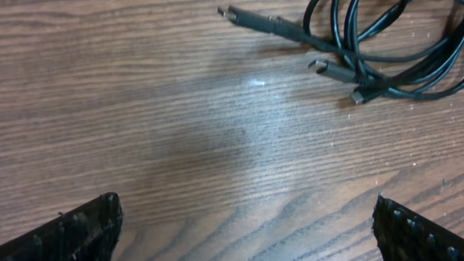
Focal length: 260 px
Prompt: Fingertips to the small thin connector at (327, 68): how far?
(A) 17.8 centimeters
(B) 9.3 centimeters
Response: B

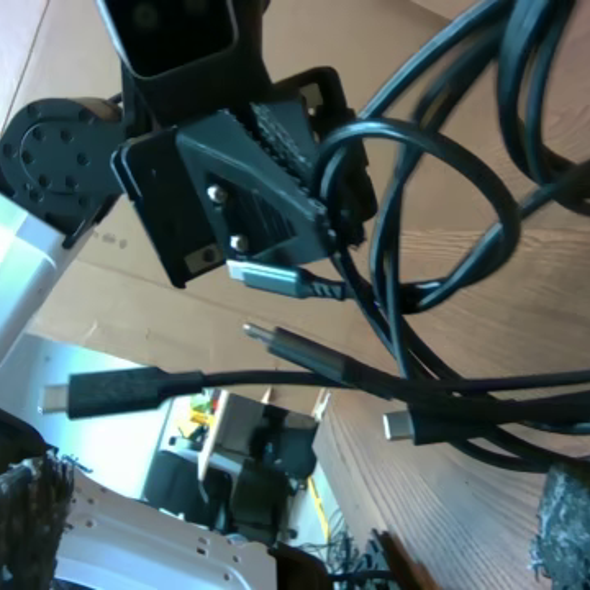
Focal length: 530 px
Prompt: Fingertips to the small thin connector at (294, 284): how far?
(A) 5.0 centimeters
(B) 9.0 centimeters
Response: B

